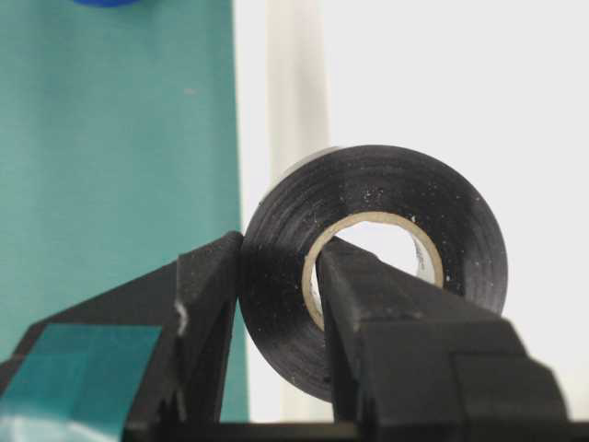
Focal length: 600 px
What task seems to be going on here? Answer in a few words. Gripping a roll of tape
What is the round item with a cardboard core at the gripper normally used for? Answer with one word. Sticking
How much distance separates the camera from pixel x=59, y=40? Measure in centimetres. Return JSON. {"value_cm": 25.5}
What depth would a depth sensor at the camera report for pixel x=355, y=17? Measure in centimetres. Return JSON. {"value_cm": 26.6}
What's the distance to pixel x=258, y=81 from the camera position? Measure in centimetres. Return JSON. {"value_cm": 21.8}
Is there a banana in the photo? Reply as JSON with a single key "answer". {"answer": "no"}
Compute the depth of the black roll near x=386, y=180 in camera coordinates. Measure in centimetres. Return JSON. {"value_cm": 14.9}
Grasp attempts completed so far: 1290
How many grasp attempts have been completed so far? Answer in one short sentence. So far, 1290 grasp attempts have been completed.
